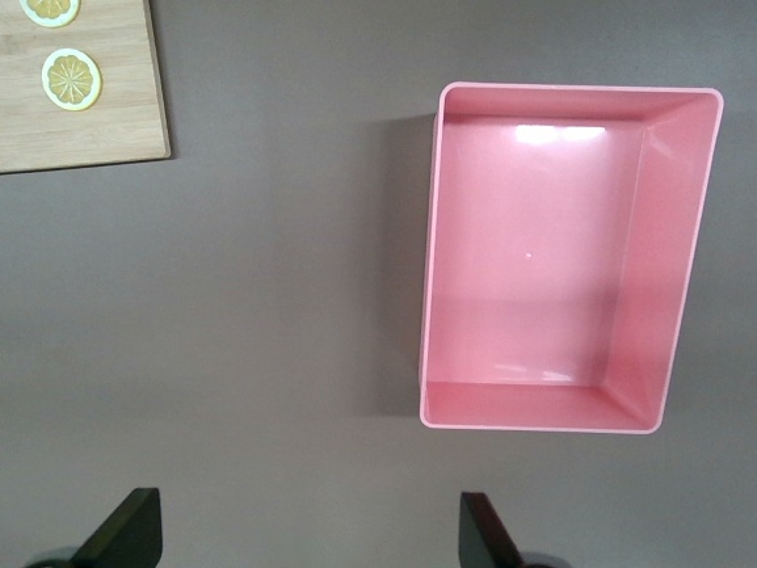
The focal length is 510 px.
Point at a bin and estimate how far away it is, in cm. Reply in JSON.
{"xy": [541, 405], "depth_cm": 55.2}
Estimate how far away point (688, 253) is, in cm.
46.3
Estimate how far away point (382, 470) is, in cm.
63.2
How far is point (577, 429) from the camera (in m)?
0.51
